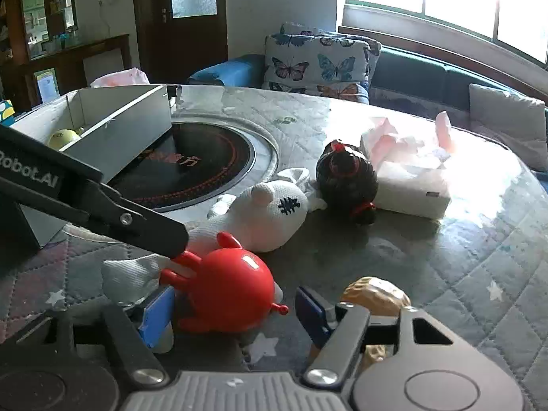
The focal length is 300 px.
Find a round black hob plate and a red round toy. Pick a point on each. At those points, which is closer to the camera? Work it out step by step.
Round black hob plate: at (194, 165), depth ≈ 34.6 cm
Red round toy: at (230, 291), depth ≈ 15.3 cm
Comparison: 15.3 < 34.6
Answer: red round toy
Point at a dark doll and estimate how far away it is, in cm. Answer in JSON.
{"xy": [346, 178], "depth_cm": 22.0}
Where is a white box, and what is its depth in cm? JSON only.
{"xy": [115, 129], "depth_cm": 30.5}
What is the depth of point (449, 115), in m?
1.34
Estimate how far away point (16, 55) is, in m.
2.77
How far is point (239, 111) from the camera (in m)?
0.49
